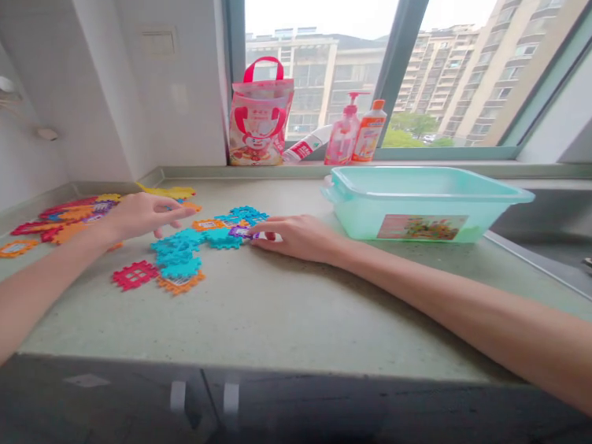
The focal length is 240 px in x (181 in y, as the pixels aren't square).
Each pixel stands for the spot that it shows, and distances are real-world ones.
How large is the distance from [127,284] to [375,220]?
38.3cm

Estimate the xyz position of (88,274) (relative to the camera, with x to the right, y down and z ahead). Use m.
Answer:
(-0.290, 0.102, 0.294)

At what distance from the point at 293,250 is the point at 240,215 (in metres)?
0.17

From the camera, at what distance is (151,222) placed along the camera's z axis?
317mm

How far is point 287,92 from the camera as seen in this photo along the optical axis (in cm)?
60.5

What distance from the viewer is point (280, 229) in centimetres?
36.5

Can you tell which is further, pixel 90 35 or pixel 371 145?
pixel 371 145

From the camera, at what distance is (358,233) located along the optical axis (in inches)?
17.65

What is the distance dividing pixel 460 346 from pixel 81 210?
2.023ft

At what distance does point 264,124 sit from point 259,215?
0.31 m

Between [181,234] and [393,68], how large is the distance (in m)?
0.79

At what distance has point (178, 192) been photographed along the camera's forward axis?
0.56 metres

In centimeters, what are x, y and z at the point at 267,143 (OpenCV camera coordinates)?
(-7.7, -28.1, 63.6)

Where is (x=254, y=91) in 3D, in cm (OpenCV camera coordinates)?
(-10.7, -45.5, 59.5)

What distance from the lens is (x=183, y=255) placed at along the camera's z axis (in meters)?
0.34

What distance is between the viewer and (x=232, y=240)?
0.40 m

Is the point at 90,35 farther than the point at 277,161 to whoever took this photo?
No

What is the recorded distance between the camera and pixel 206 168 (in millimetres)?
694

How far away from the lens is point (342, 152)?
742 mm

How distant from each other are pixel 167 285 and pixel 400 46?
0.91 meters
